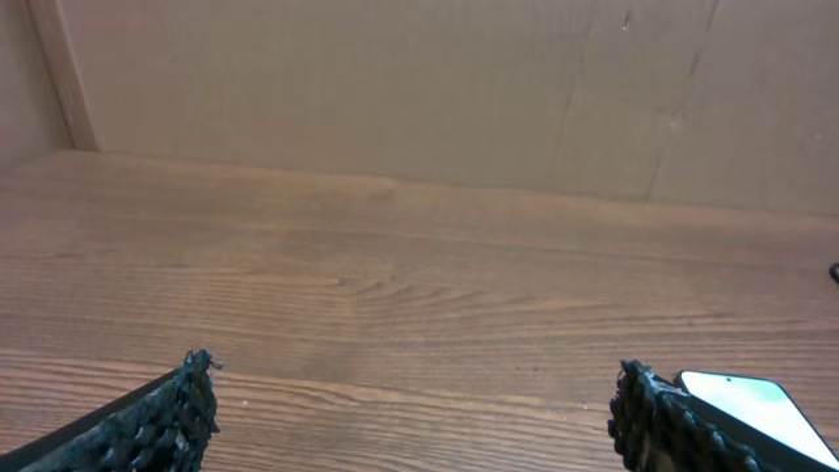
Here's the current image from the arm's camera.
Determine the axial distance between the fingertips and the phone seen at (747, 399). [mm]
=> 151 millimetres
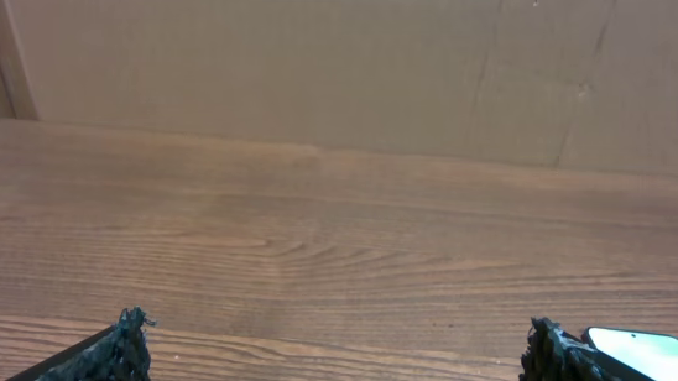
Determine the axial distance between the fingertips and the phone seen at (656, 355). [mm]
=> 149 millimetres
